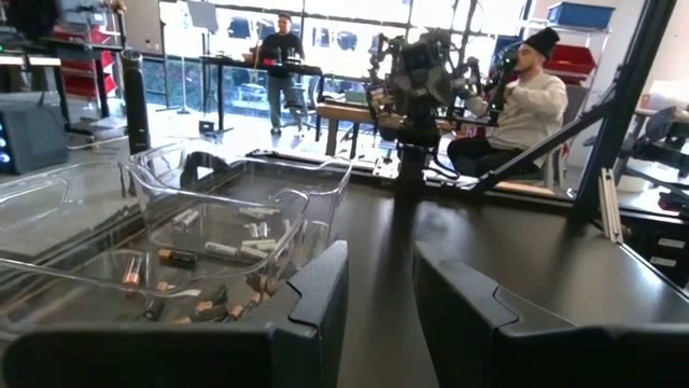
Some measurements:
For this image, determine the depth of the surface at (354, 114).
I'd estimate 141 centimetres.
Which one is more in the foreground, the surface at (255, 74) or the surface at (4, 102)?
I'd say the surface at (4, 102).
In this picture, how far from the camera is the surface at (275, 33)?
297 centimetres or so.
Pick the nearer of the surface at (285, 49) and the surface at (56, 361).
The surface at (56, 361) sits closer.
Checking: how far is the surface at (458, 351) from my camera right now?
That's 7 centimetres.
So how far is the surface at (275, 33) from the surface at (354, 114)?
200 centimetres or so.
